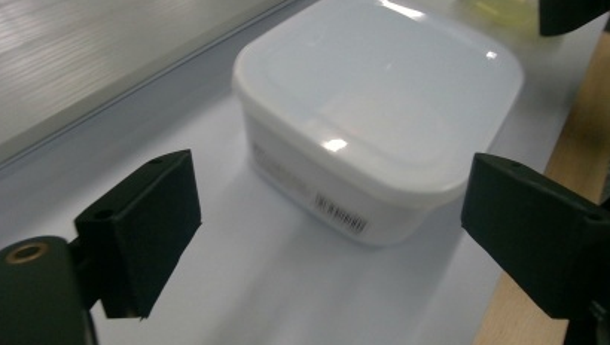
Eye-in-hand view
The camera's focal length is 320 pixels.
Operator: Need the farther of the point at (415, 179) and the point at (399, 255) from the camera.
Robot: The point at (399, 255)
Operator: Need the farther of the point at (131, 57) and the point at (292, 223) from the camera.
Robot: The point at (131, 57)
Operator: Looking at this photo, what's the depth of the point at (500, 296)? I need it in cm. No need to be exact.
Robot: ~17 centimetres
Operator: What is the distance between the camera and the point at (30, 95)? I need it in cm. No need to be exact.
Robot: ~18 centimetres
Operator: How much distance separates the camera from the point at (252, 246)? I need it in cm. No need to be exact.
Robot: ~16 centimetres
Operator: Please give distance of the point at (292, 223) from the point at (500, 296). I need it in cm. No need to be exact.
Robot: ~12 centimetres
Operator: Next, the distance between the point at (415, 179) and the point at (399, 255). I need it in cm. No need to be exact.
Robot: ~6 centimetres
